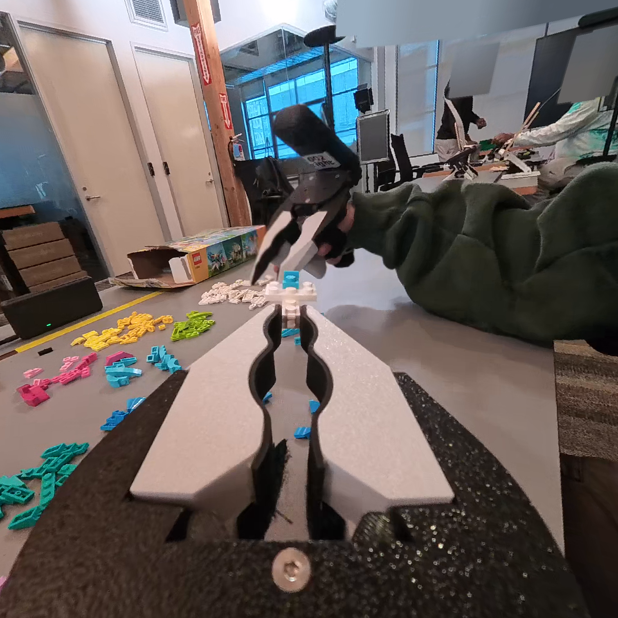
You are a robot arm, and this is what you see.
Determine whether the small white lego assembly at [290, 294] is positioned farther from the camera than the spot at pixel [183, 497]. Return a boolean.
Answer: True
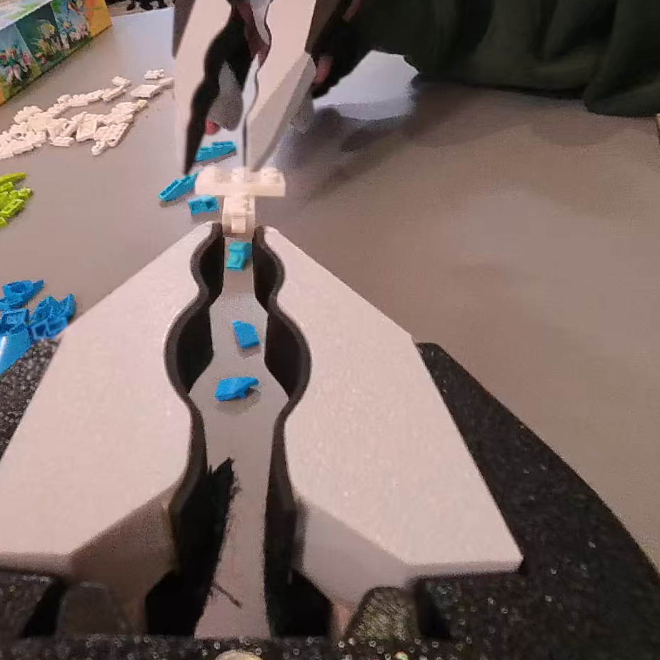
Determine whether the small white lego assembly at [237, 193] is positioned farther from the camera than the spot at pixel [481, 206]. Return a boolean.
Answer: False
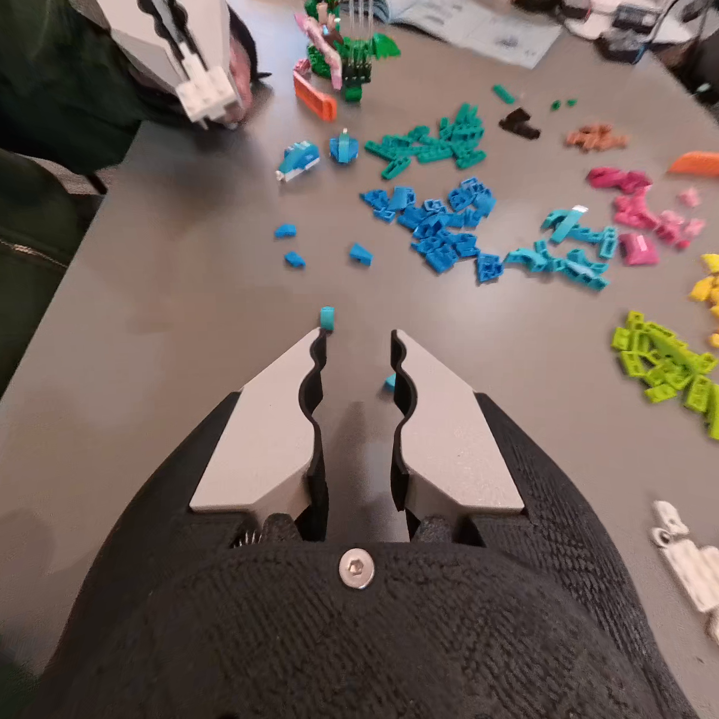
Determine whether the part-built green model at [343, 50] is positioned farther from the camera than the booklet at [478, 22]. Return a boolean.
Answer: False
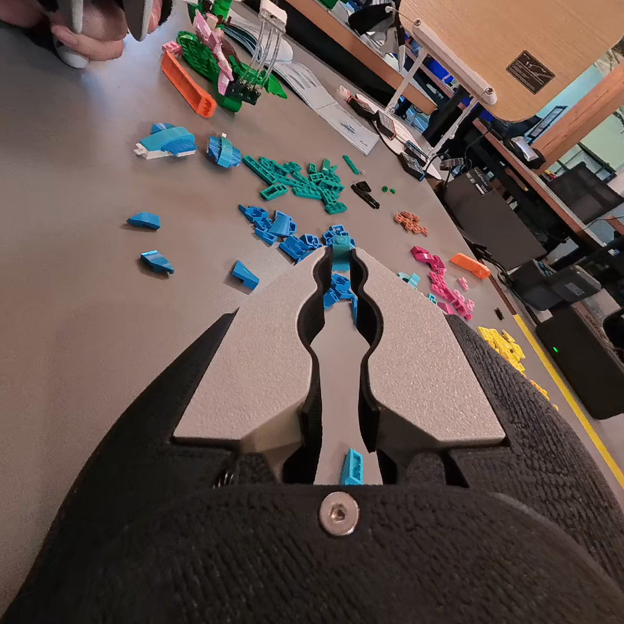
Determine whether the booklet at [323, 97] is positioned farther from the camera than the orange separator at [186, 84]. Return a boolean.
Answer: True
